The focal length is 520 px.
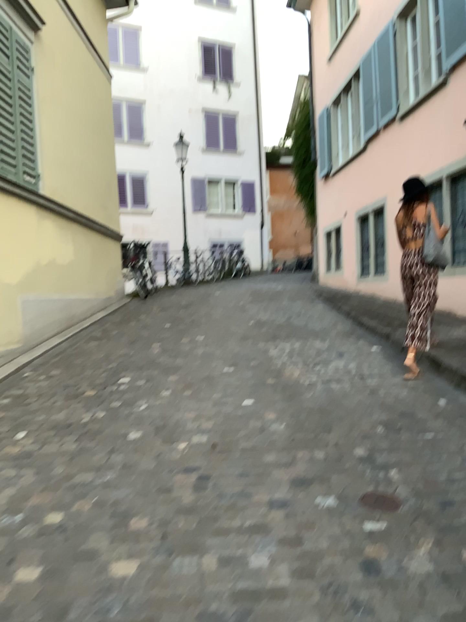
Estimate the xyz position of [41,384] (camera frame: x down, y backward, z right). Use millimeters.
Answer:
(669, -4367, -1603)

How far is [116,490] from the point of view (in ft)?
8.41

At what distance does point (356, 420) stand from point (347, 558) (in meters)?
1.45

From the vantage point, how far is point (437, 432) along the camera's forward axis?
3158 millimetres

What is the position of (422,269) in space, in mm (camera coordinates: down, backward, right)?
(-298, -4488, 1644)

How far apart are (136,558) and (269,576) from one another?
526 mm

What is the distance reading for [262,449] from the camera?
9.84 ft

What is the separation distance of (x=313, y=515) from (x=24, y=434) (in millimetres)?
1935

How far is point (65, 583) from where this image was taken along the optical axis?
74.9 inches

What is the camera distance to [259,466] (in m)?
2.79

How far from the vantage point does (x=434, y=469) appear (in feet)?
8.90

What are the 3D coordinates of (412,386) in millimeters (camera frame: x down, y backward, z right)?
(635, -4020, 1397)

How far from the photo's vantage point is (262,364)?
484 centimetres

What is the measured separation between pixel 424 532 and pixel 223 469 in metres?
1.04

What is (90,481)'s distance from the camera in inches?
105

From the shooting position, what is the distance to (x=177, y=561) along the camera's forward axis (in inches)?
79.5

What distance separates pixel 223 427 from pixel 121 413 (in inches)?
30.7
